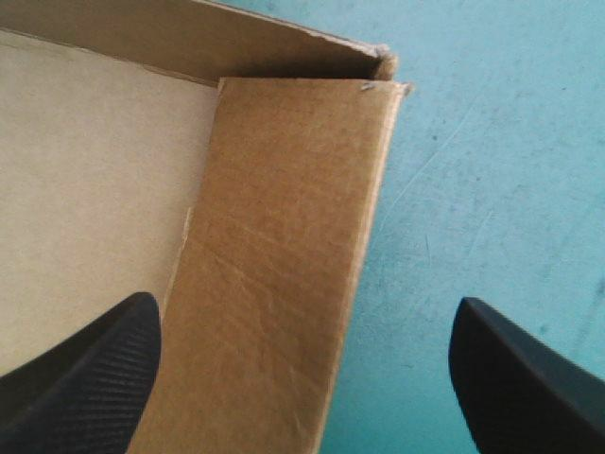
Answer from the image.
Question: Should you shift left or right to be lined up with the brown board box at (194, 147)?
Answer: left

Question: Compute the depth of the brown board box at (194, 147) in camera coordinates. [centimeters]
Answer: roughly 23.9 cm

